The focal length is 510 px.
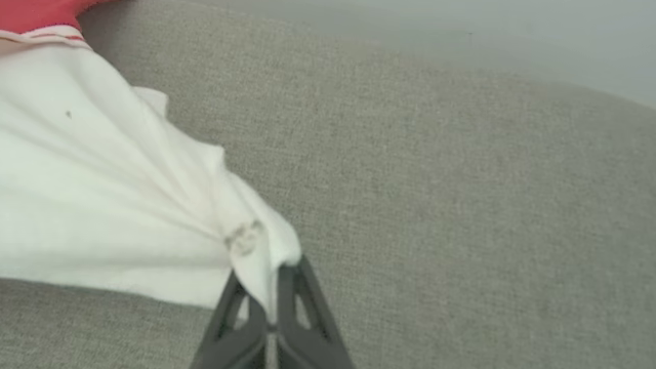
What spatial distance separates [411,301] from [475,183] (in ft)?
0.25

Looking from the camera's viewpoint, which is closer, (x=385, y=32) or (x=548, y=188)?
(x=548, y=188)

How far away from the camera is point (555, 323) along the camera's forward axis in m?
0.22

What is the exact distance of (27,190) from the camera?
0.418 feet

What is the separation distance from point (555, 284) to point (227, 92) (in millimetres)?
182

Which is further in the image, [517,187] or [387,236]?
[517,187]

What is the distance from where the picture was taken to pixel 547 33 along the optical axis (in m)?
0.48

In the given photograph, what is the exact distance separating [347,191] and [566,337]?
0.373 feet

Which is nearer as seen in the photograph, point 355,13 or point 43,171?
point 43,171

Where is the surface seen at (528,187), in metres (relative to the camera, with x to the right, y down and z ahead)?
(0.100, 0.002, 0.266)

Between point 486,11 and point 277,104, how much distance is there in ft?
0.94

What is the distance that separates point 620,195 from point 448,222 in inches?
4.11

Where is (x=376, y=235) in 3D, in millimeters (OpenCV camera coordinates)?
(21, 23, 228)

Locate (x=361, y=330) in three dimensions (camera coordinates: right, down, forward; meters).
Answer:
(0.013, 0.059, 0.201)

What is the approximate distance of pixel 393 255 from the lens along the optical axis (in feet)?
0.73

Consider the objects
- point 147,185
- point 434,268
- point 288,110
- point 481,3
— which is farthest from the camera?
point 481,3

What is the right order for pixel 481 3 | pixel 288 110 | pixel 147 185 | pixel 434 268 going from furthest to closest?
1. pixel 481 3
2. pixel 288 110
3. pixel 434 268
4. pixel 147 185

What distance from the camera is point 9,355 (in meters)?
0.17

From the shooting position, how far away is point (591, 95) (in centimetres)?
33.8

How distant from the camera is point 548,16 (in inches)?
18.52

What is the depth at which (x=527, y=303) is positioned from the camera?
227mm

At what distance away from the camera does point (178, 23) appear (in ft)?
0.95

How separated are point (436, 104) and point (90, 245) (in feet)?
0.70
